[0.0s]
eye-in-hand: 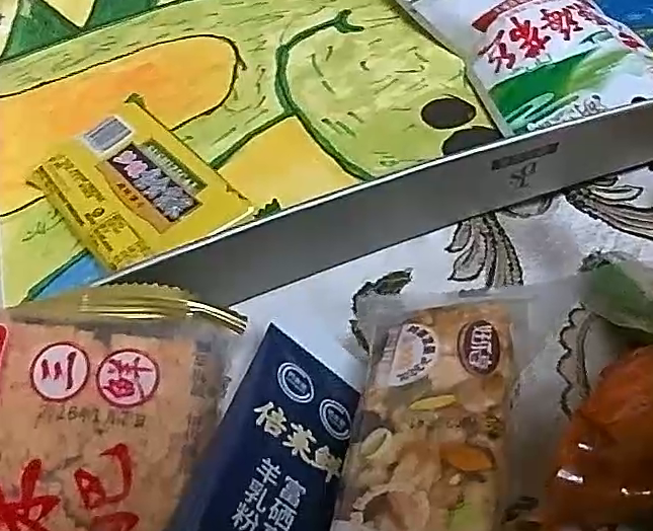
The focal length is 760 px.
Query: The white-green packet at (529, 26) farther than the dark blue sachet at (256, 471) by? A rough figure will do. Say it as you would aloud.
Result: four inches
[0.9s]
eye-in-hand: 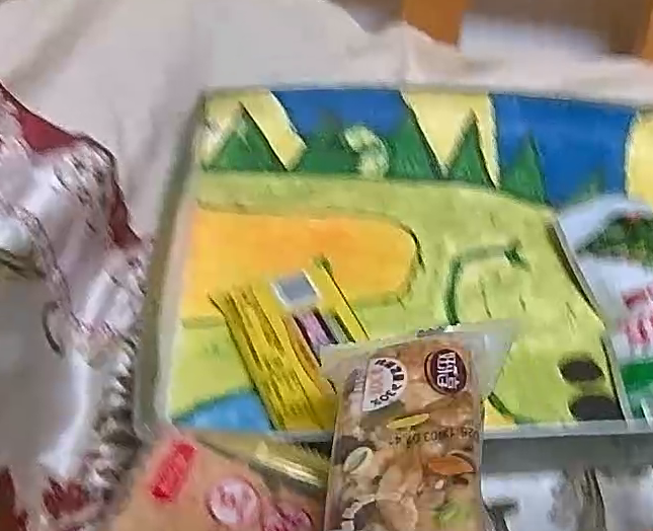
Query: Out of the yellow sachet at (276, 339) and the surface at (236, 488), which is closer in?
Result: the surface at (236, 488)
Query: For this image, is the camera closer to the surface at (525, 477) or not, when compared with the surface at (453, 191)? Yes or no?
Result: yes
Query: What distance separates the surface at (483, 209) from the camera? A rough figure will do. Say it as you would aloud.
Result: sixteen inches
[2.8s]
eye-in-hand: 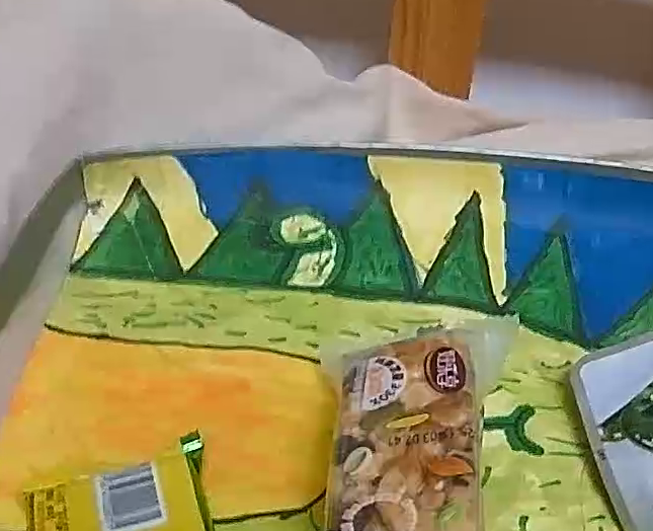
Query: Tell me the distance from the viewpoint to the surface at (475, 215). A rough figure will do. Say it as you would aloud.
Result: twelve inches
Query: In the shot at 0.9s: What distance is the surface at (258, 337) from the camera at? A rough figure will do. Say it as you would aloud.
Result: twelve inches
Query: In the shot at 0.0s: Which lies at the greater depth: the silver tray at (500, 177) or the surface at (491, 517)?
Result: the silver tray at (500, 177)
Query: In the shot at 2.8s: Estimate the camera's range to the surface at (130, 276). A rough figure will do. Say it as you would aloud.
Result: eleven inches
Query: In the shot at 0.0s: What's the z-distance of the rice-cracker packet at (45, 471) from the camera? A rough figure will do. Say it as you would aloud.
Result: seven inches
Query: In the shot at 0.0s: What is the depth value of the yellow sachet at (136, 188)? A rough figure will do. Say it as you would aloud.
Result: ten inches
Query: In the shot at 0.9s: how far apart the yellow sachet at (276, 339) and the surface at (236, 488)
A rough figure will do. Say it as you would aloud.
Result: four inches
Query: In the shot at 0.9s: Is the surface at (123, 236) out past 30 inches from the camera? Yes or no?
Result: no
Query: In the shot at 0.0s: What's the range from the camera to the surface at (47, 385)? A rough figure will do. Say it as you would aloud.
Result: seven inches
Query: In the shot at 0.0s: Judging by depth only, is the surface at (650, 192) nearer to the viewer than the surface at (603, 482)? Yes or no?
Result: no
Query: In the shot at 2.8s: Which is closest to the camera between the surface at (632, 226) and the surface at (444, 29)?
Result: the surface at (632, 226)
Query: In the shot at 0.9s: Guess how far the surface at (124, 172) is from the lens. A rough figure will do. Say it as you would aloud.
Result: sixteen inches
